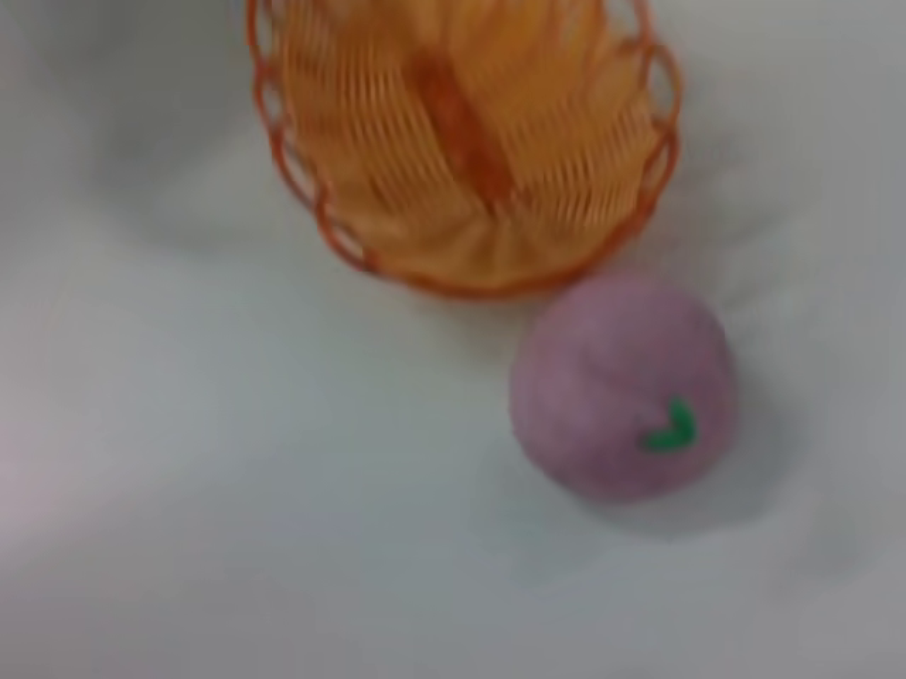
[INFO] the peach compared to the basket, nearer: The peach
[INFO] gripper opening for the peach: 6 centimetres
